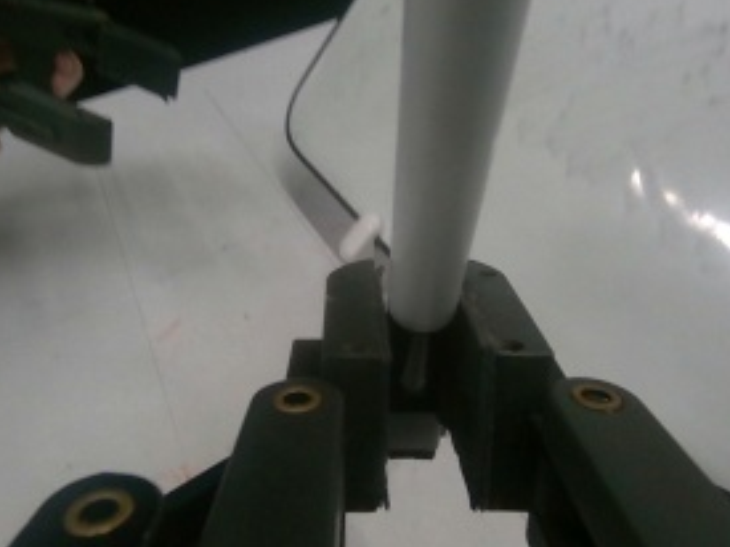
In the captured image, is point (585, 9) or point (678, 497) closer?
point (678, 497)

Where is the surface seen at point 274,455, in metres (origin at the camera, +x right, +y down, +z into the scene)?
(-0.010, 0.019, 0.061)

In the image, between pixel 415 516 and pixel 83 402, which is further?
pixel 83 402

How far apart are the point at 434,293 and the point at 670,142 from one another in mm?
122

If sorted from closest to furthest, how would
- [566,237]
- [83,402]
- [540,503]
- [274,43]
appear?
1. [540,503]
2. [566,237]
3. [83,402]
4. [274,43]

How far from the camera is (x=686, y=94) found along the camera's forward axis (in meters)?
0.17

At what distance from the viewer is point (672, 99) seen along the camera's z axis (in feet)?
0.56

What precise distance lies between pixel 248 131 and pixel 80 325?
0.574ft

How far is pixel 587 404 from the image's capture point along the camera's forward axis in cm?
6.8

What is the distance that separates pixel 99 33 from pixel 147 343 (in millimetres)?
150

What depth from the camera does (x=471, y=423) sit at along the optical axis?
3.11 inches

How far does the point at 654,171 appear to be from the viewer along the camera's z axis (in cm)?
16.8

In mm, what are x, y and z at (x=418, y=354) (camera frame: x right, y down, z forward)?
(8, 13, 91)

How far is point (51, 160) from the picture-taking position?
0.39m

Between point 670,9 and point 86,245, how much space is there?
294 millimetres

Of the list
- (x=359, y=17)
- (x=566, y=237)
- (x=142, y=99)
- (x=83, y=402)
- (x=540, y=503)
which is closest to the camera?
(x=540, y=503)

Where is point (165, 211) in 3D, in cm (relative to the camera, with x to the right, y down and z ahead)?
(-11.5, -3.6, 33.3)

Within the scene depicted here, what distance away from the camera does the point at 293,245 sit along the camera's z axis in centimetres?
29.4

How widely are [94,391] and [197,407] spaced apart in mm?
50

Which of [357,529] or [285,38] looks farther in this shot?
[285,38]

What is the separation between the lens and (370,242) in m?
0.24

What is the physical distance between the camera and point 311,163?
11.43 inches

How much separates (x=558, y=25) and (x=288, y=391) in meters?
0.19
